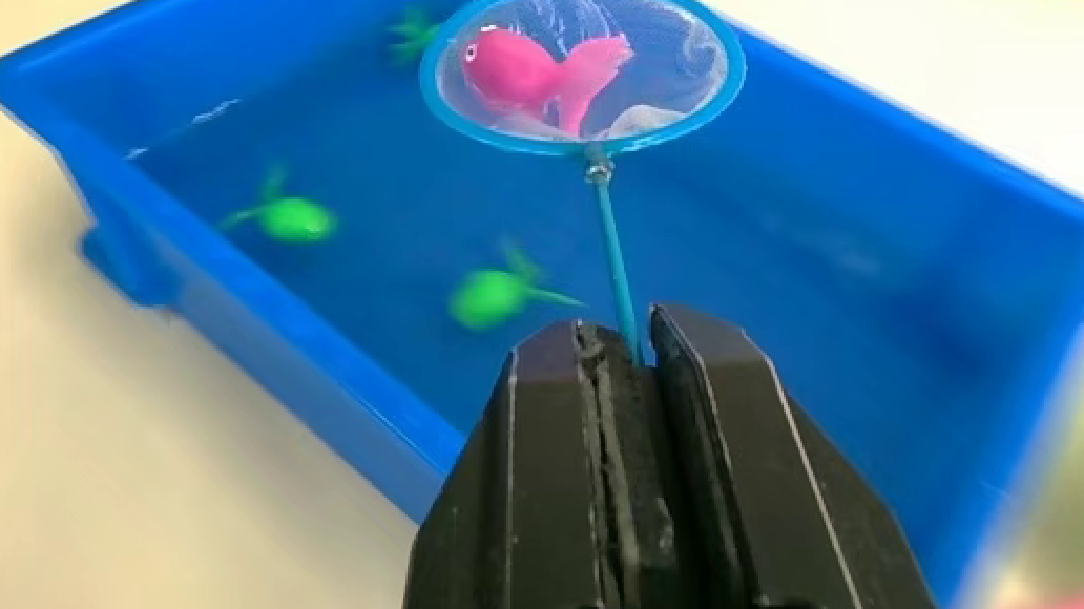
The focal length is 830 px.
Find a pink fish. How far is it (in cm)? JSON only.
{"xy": [511, 70], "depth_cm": 19.2}
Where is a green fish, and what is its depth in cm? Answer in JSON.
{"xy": [286, 217], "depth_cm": 27.6}
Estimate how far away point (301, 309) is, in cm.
20.4
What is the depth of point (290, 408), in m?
0.247
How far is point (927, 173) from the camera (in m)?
0.266
